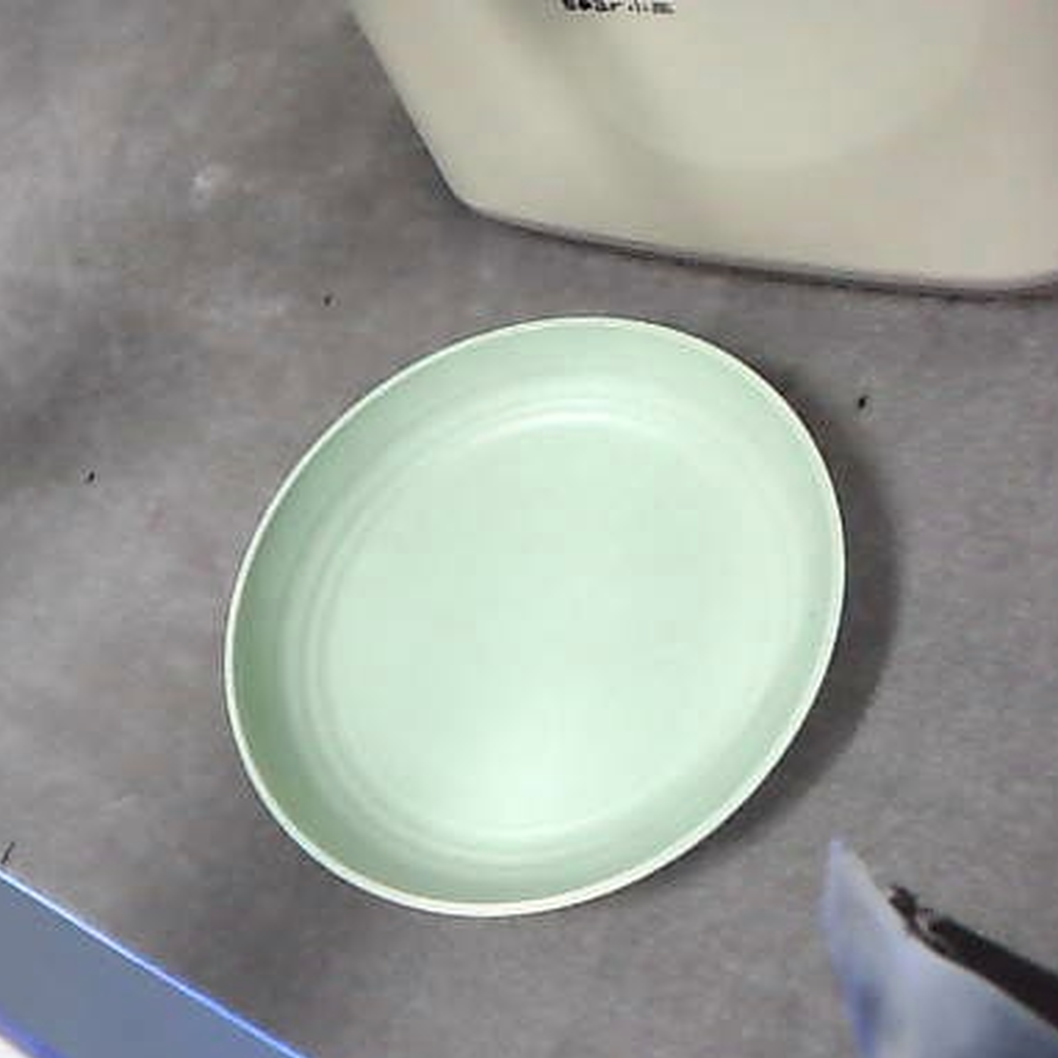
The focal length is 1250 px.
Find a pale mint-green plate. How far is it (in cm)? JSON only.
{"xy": [538, 596], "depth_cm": 40.2}
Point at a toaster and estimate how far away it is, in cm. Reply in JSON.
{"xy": [956, 145], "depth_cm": 31.9}
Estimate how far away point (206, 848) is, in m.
0.423
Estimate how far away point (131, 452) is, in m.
0.511
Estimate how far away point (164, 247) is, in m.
0.552
